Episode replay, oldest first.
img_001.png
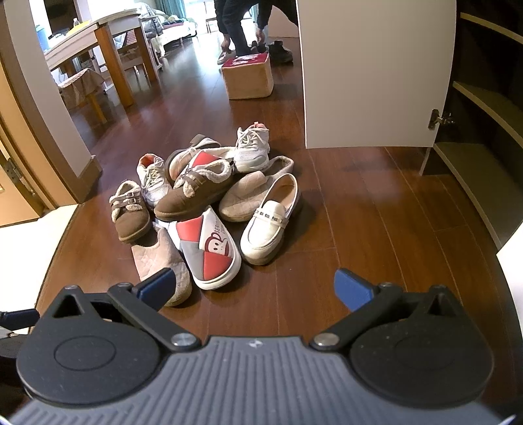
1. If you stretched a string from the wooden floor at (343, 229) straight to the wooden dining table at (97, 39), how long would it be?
That's roughly 181.0 centimetres.
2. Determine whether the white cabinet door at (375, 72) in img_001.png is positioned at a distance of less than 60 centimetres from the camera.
Yes
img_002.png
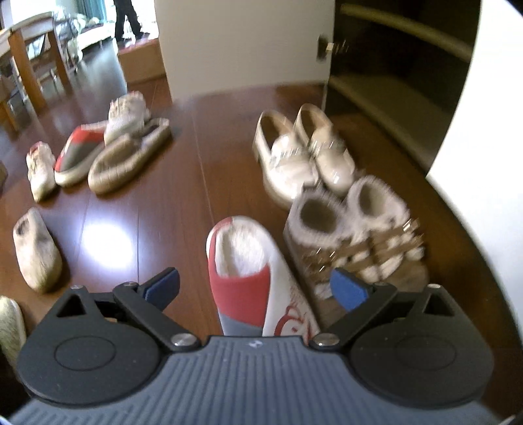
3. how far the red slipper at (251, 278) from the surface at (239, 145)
Estimated: 38.4 centimetres.
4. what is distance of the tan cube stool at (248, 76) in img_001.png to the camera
Approximately 106.9 centimetres.
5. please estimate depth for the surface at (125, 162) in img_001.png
Its depth is about 92.1 centimetres.
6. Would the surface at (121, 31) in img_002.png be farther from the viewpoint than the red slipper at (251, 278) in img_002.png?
Yes
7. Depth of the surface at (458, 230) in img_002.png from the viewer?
Its depth is about 39.0 centimetres.
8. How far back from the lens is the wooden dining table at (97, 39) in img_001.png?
Its depth is about 107.3 centimetres.
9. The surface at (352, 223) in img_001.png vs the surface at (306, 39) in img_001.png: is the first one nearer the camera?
No
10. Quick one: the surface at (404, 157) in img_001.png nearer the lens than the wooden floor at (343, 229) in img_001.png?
No
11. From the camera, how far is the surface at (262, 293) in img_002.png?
Looks like 24.9 centimetres.
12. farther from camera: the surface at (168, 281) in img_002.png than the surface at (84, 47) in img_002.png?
No
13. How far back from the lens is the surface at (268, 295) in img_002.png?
That's 24.8 centimetres.
